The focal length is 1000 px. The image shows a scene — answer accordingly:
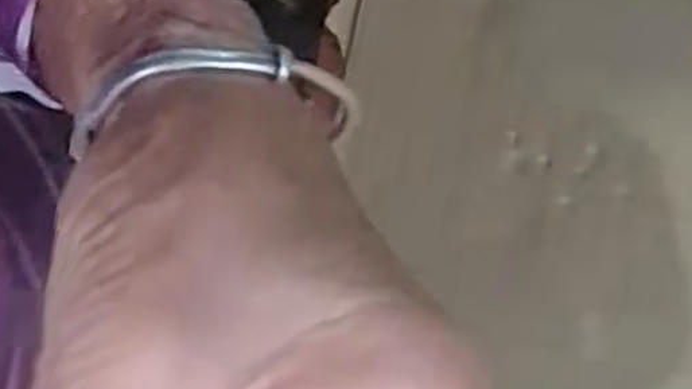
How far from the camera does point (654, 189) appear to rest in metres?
0.279

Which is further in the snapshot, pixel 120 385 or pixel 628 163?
pixel 628 163

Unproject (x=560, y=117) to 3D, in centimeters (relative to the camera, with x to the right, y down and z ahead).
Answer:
(6.3, -2.2, 29.0)

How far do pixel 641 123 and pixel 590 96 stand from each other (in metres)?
0.017

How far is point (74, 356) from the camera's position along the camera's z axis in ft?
0.495

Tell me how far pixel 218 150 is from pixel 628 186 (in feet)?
0.500

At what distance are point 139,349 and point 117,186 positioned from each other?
28 millimetres

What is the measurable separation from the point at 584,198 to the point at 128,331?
0.165 meters

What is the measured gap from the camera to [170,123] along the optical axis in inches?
6.72

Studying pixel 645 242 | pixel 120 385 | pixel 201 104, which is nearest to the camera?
pixel 120 385

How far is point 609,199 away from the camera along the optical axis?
0.280 m

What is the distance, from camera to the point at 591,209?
0.280m

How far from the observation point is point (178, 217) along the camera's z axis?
0.159m

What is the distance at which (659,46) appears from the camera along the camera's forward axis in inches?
11.73

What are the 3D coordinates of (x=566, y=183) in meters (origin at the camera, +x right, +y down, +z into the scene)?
(0.063, -0.003, 0.285)

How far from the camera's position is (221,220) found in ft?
0.527

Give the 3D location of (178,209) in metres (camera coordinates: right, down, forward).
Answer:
(-0.026, 0.002, 0.160)

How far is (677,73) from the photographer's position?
0.294 meters

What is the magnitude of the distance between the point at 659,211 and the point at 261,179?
149mm

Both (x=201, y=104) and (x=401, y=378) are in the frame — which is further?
(x=201, y=104)

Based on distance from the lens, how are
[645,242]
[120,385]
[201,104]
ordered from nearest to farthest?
[120,385]
[201,104]
[645,242]

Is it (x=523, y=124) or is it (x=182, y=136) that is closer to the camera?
(x=182, y=136)
